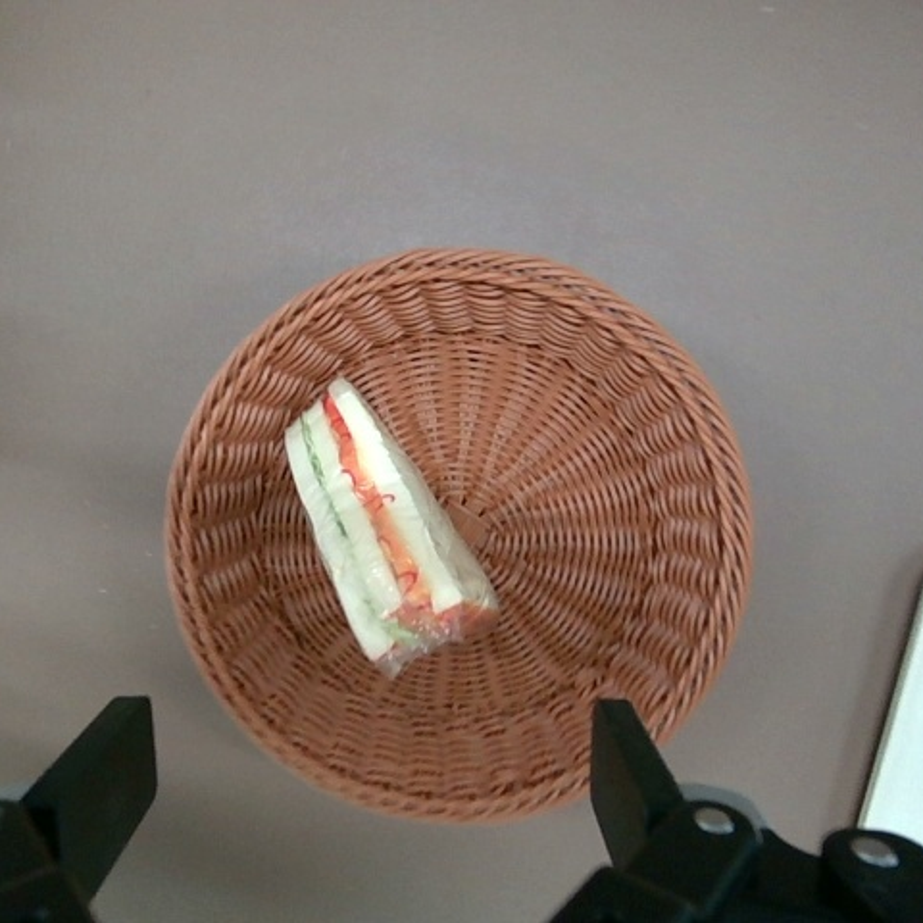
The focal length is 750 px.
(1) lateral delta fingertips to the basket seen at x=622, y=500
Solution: Something like 11.7 cm right.
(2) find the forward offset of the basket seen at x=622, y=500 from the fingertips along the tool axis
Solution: Something like 24.8 cm.
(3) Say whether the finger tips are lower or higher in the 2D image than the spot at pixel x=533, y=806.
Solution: The finger tips are higher in the 2D image.
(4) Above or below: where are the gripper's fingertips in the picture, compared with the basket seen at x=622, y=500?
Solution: In the picture, the gripper's fingertips are below the basket seen at x=622, y=500.
